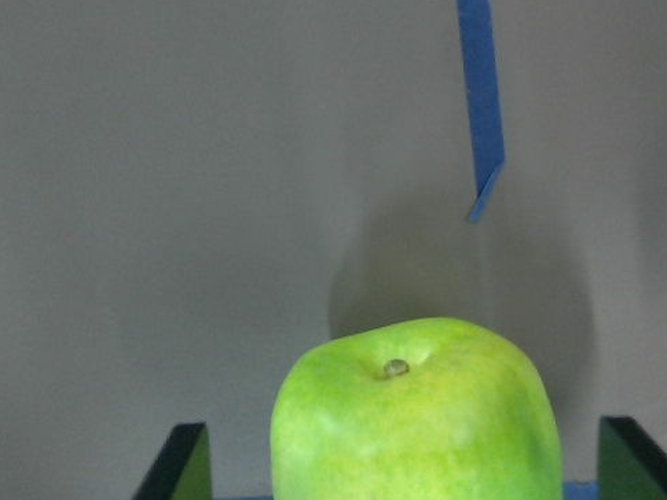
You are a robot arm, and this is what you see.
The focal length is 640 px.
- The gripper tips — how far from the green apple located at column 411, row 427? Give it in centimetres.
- approx 0.4 centimetres
